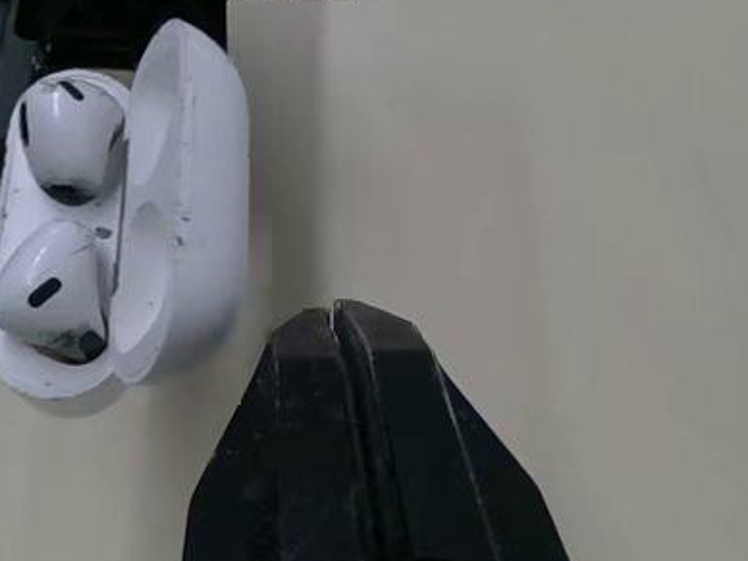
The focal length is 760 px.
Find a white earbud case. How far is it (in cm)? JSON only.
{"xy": [166, 216], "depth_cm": 9.3}
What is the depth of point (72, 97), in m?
0.111
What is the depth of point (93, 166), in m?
0.109
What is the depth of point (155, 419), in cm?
24.1
